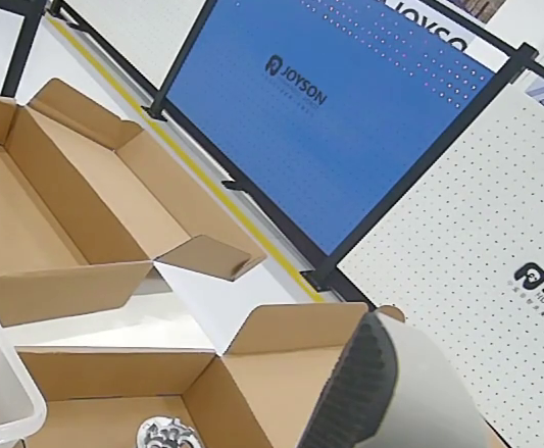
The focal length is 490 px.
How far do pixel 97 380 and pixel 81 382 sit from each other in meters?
0.014

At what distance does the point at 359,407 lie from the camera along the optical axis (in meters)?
0.090

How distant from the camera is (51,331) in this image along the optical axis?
0.430m

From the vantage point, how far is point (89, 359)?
352 mm

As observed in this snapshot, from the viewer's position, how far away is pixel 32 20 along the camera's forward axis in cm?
73.2

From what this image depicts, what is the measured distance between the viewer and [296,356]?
1.516 ft

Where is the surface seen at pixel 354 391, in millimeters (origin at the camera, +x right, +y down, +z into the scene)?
(15, 31, 94)

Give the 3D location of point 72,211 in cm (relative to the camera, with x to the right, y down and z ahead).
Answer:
(-23.6, -1.5, 56.4)

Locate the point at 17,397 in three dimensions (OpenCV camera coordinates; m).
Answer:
(-0.143, 0.100, 0.248)

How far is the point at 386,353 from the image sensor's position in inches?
3.65

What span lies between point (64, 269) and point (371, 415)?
0.385 metres

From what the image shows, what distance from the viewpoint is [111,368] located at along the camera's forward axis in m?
0.374

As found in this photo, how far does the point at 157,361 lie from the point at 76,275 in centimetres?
11.3

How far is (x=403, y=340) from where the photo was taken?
0.095 m

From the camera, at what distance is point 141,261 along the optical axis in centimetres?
49.4
